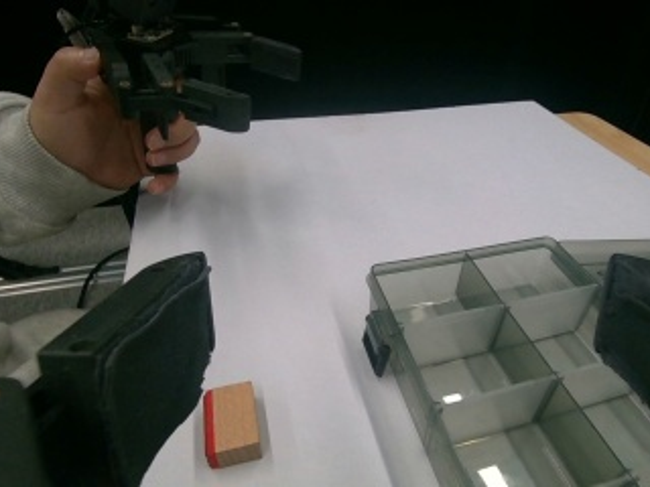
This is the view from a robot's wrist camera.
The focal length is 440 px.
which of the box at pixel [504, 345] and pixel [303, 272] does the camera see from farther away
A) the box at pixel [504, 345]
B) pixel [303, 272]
B) pixel [303, 272]
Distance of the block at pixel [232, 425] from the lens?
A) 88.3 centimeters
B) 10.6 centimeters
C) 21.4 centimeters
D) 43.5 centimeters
C) 21.4 centimeters
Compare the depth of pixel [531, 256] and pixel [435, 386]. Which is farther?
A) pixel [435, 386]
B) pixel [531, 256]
B) pixel [531, 256]
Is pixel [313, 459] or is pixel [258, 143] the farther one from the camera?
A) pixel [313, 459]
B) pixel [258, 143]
B) pixel [258, 143]
